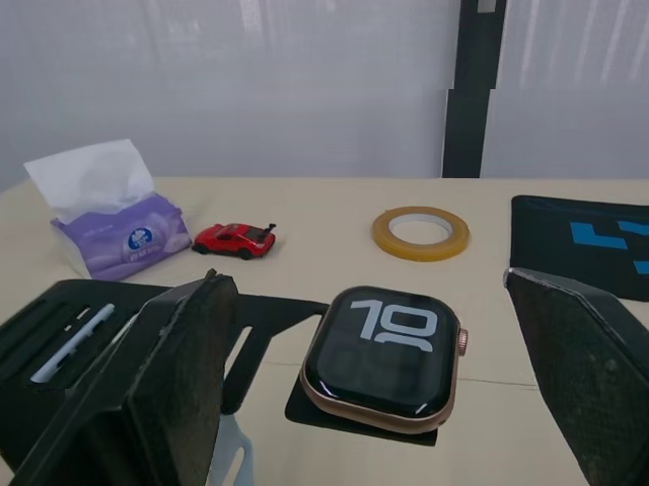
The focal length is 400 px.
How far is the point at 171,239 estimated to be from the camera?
1.534 ft

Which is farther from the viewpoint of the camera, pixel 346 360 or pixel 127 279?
pixel 127 279

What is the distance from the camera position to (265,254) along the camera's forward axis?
1.541 feet

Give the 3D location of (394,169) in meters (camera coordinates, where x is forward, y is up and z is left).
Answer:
(0.814, 0.148, -0.142)

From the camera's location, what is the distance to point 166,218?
1.503 feet

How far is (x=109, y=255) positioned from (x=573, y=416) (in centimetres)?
44.0

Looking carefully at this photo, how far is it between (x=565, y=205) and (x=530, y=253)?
0.475 feet

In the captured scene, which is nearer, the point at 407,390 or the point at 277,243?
the point at 407,390

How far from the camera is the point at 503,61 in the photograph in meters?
0.686

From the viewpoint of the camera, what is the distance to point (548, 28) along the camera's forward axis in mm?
649

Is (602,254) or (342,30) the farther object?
(342,30)

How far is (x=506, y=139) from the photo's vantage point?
744 mm

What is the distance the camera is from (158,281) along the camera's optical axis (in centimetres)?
43.6

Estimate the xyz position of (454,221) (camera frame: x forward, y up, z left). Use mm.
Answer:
(488, 26, -159)

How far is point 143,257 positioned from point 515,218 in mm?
450

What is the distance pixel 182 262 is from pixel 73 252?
112 millimetres

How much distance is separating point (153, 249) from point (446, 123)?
21.92 inches

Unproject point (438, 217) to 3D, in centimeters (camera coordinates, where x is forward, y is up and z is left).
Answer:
(50.3, 3.2, -14.3)

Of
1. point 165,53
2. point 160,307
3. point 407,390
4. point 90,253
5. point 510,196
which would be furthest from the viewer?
point 165,53

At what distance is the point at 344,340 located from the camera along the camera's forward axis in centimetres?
10.6

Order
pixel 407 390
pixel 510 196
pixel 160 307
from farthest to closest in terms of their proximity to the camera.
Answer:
pixel 510 196
pixel 407 390
pixel 160 307

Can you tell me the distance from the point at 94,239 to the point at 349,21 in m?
0.557

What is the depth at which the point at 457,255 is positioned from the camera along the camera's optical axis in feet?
1.455
